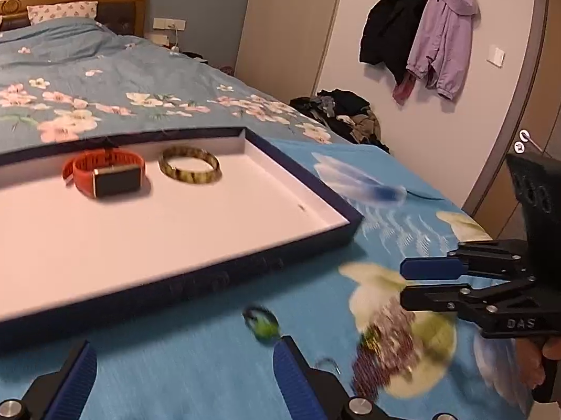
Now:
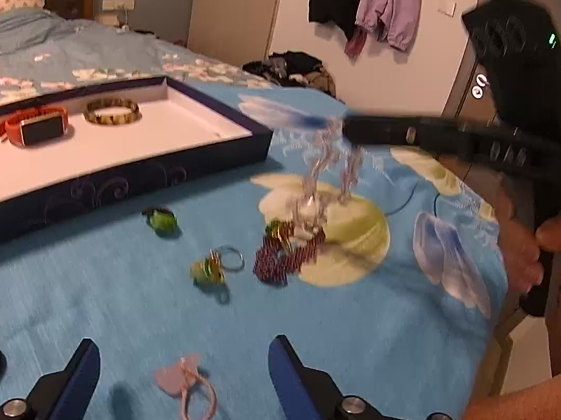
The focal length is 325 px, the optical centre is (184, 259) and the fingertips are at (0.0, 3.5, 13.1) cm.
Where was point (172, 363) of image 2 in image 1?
out of view
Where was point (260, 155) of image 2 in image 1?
[346, 239]
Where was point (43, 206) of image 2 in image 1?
[136, 301]
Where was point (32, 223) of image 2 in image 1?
[119, 315]
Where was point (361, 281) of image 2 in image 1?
[433, 390]
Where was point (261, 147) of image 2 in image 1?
[349, 232]
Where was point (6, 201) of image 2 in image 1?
[98, 299]
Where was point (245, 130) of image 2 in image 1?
[340, 216]
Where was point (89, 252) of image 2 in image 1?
[188, 360]
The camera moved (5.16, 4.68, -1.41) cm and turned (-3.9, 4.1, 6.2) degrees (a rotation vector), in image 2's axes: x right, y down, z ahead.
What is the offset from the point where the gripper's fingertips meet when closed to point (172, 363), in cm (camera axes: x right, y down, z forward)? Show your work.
Match in image 1: out of view, so can't triangulate
Estimated depth ≈ 14.5 cm
Right of the camera ≈ -0.5 cm
Down from the camera ≈ 4.8 cm
Offset = (right, down, depth) − fingertips = (-0.5, 4.8, 14.5) − (0.0, 3.5, 13.1) = (-0.5, 1.3, 1.4) cm
If I closed now, would that point be between the fingertips? maybe
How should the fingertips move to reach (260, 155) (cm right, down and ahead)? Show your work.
Match in image 1: (346, 239)
Lens distortion: too large to triangulate
Estimated depth ≈ 28.1 cm
Right of the camera ≈ 7.0 cm
Down from the camera ≈ -9.6 cm
Offset = (right, down, depth) − fingertips = (7.0, -9.6, 28.1) − (0.0, 3.5, 13.1) = (7.0, -13.1, 15.0) cm
If I closed now, would that point be between the fingertips? no
